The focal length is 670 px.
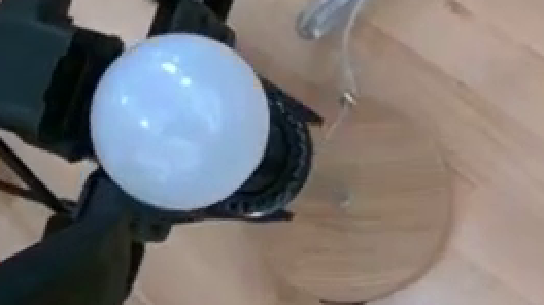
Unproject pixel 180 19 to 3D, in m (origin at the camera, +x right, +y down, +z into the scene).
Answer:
(-0.042, -0.061, 0.312)

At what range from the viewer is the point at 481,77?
467 millimetres

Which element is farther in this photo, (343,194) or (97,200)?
(343,194)

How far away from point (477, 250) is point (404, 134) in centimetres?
9.6

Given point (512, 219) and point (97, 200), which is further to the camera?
point (512, 219)

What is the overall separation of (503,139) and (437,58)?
0.076m

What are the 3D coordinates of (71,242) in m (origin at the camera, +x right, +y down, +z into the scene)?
(-0.028, 0.012, 0.097)

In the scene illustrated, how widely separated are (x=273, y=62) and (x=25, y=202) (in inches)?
10.29

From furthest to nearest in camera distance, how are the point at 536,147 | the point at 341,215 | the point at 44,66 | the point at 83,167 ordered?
the point at 83,167
the point at 341,215
the point at 536,147
the point at 44,66

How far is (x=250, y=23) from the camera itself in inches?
21.69

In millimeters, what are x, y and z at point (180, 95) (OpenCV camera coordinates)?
(-33, -21, 250)

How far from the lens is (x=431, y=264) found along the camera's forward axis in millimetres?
466

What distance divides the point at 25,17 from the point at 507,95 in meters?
0.321

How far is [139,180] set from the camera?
0.853ft

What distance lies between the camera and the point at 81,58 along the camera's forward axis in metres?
0.288

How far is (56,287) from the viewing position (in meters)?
0.084

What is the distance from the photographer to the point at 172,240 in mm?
552

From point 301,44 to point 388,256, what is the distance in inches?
6.98

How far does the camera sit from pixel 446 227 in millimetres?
465

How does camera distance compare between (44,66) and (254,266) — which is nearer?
(44,66)

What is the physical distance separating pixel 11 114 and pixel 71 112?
0.024 metres

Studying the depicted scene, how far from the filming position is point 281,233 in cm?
51.5

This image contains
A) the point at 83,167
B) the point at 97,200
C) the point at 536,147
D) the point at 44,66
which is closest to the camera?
the point at 44,66
